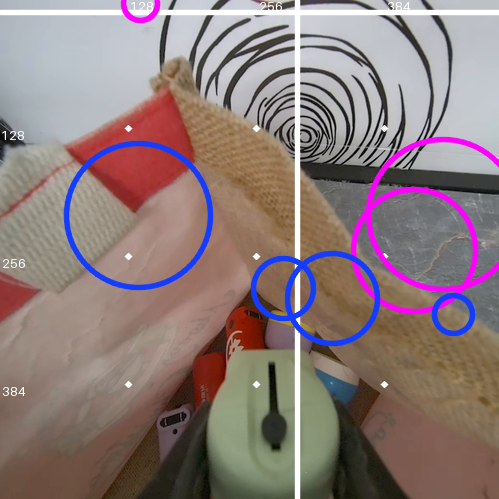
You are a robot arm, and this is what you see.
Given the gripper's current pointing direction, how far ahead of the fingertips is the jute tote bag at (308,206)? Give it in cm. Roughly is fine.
1 centimeter
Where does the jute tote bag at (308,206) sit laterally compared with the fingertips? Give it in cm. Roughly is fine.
1 centimeter to the right
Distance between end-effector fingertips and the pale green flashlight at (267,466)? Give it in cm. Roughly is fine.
3 centimeters
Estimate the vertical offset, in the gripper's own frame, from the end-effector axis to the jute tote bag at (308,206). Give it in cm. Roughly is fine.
6 centimeters up
